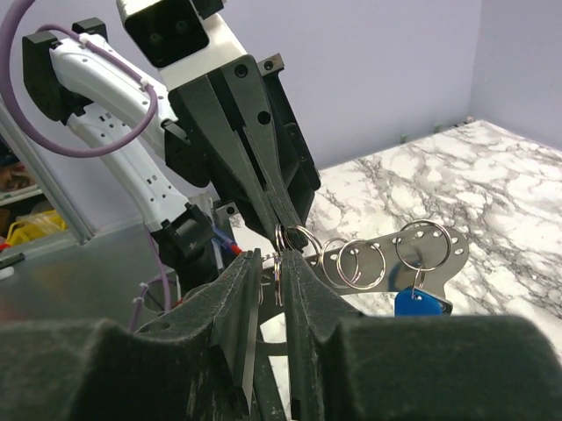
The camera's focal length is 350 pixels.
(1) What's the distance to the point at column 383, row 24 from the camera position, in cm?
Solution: 76.2
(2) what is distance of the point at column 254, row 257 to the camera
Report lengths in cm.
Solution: 13.6
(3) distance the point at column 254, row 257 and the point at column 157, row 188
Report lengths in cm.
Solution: 41.0
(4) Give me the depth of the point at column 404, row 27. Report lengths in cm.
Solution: 77.9
